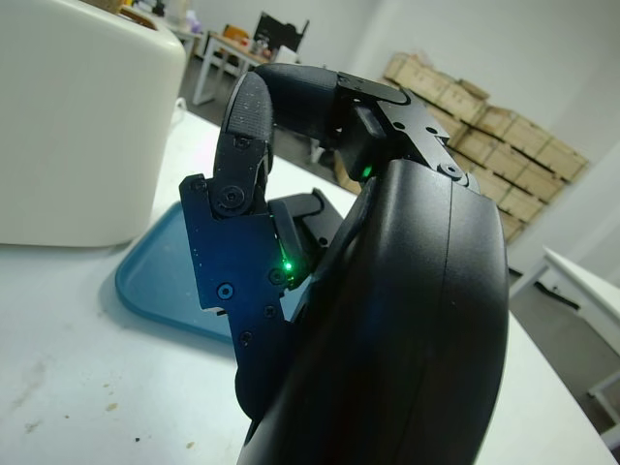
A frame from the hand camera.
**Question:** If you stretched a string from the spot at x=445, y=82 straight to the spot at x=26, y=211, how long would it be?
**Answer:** 3256 mm or so.

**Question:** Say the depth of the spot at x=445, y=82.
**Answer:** Approximately 2723 mm.

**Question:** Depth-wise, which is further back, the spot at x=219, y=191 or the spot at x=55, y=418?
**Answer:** The spot at x=55, y=418 is farther.

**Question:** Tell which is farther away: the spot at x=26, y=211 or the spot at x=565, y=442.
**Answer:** My answer is the spot at x=565, y=442.

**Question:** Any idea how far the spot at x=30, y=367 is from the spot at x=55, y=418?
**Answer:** Roughly 32 mm in a straight line.

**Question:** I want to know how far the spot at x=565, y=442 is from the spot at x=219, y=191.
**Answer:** Close to 477 mm.

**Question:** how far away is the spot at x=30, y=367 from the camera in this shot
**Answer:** Somewhere near 151 mm.

